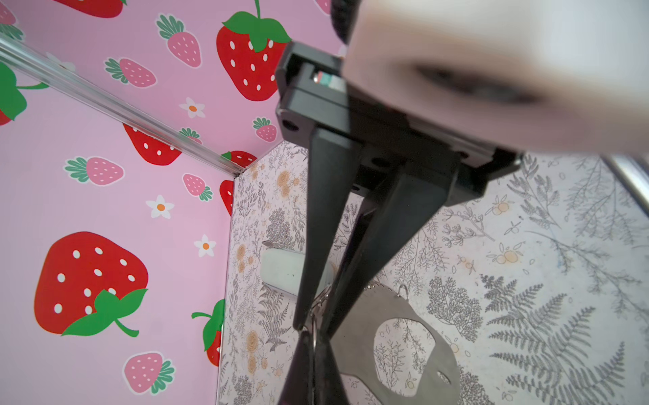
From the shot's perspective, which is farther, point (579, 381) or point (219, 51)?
point (219, 51)

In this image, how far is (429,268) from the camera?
1.041ft

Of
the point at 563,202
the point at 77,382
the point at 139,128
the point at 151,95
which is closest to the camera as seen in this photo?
the point at 563,202

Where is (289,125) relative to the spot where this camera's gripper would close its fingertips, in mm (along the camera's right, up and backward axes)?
(-10, 86, -4)

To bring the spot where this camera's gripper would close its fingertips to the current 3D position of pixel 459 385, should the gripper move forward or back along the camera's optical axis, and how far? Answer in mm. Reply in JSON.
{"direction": "forward", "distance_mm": 168}

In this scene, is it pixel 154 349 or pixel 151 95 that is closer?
pixel 154 349

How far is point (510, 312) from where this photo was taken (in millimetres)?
253

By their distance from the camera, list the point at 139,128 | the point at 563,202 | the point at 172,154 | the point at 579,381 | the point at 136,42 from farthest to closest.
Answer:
1. the point at 172,154
2. the point at 139,128
3. the point at 136,42
4. the point at 563,202
5. the point at 579,381

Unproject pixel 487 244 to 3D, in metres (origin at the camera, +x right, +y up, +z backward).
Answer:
(0.217, -0.037, -0.284)

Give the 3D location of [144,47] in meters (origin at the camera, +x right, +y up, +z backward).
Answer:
(-0.358, 0.328, -0.477)

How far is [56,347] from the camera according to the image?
387mm

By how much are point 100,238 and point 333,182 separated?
60.8 cm

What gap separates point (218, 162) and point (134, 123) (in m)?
0.232

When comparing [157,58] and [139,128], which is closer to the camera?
[157,58]

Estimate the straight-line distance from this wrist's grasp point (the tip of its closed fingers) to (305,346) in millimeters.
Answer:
14

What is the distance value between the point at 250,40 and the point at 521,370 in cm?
66.0

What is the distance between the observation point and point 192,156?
71.4 cm

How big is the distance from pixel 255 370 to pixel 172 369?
195 millimetres

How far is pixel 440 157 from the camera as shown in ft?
0.274

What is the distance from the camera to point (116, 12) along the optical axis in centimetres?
42.7

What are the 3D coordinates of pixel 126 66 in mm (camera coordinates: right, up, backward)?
(-419, 307, -506)

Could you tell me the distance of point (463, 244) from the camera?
0.300 metres

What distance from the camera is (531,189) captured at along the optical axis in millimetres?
273

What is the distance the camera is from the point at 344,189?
0.087m

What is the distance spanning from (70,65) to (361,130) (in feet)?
2.431

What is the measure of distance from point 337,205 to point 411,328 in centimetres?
29.4

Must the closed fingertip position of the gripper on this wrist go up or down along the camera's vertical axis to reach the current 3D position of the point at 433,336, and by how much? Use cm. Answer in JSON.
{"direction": "down", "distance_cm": 9.9}
